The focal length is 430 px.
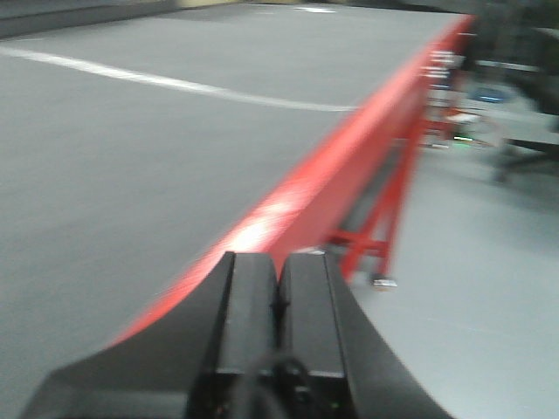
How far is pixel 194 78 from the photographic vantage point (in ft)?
2.503

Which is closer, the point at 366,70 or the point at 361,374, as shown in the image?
the point at 361,374

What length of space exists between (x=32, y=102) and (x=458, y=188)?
1964 millimetres

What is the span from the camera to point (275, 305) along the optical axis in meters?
0.102

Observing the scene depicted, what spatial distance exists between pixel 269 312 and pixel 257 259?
22 mm

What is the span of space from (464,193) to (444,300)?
2.703 ft

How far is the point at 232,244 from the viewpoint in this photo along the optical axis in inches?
12.76

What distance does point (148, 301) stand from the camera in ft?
0.913

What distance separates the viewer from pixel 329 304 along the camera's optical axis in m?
0.096

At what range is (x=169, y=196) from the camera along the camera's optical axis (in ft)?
1.300

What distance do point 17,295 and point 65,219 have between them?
0.092 metres

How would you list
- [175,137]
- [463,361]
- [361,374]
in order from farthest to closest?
[463,361] → [175,137] → [361,374]

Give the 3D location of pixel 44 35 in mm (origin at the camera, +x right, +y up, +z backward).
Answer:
(-539, 375, -1058)

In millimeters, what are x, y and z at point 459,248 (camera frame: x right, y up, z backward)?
(741, -224, -1696)

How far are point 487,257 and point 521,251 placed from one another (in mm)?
151

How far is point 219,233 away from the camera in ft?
1.140

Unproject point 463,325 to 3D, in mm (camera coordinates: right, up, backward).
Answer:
(598, -414, -1347)

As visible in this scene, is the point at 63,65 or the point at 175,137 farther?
the point at 63,65

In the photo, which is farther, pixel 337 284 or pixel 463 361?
pixel 463 361

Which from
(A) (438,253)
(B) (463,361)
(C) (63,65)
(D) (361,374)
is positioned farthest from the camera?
(A) (438,253)

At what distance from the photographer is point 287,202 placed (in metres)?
0.386

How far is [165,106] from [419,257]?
4.271 ft

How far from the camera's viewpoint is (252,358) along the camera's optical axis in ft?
0.272
